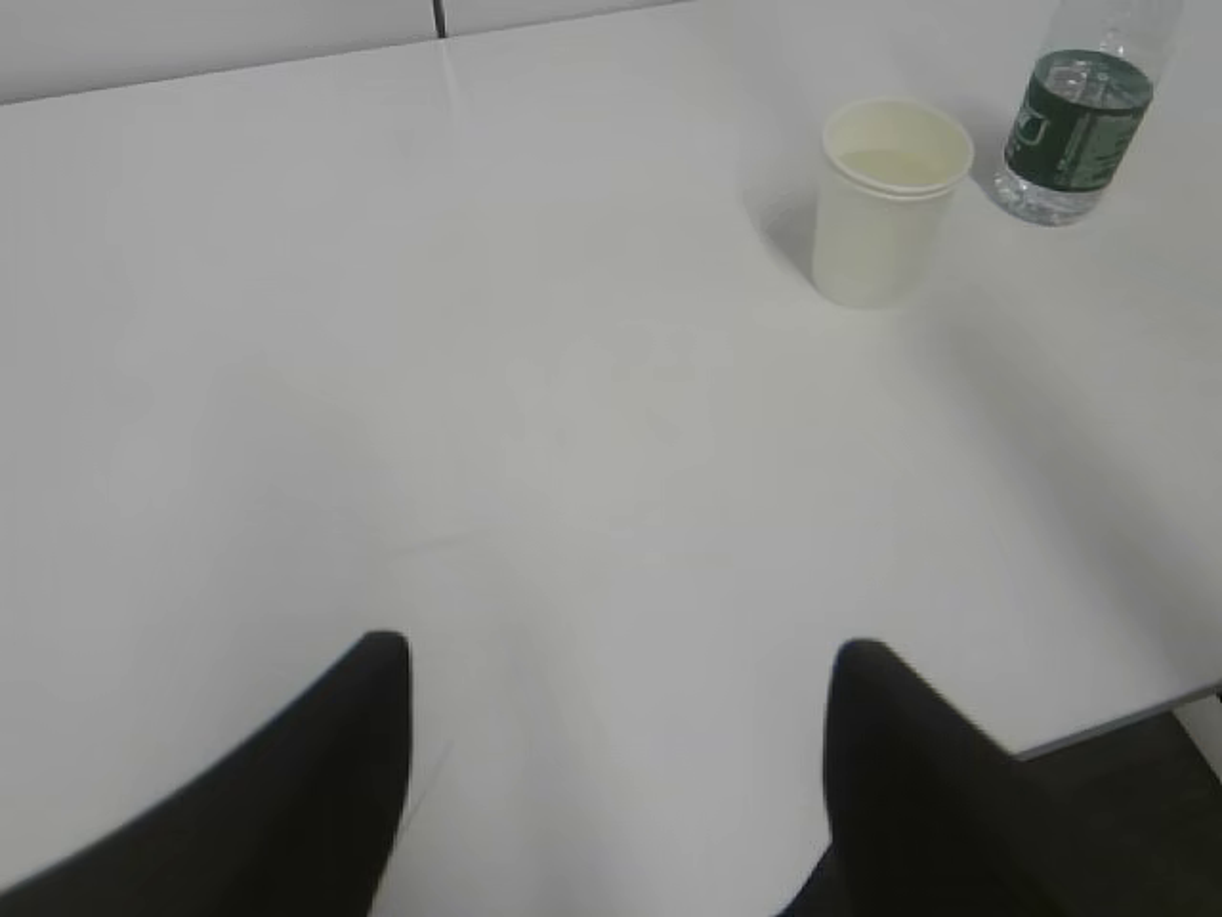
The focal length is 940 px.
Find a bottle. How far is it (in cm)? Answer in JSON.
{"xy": [1079, 119], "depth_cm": 48.4}
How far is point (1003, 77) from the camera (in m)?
0.625
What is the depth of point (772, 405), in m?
0.446
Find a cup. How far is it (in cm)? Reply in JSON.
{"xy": [888, 201], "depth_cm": 43.3}
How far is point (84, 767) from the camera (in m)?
0.336
